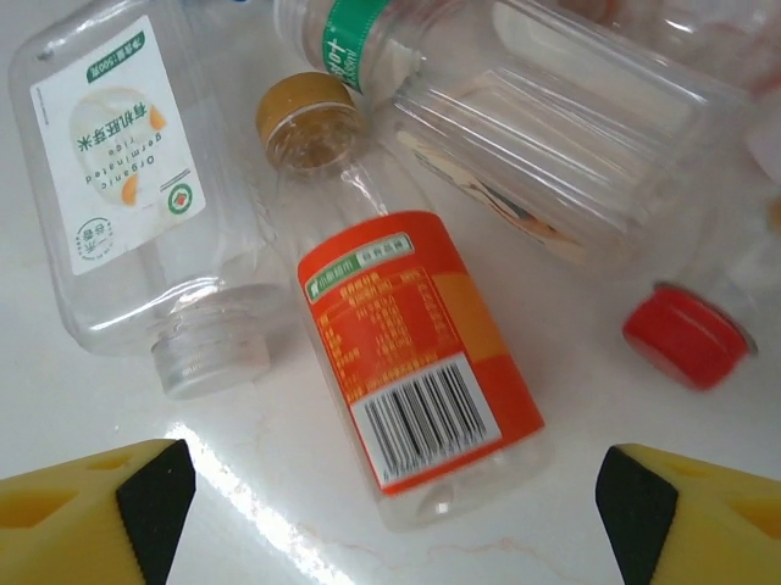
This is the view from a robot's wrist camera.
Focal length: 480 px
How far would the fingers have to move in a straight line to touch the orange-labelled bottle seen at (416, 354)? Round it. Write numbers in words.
four centimetres
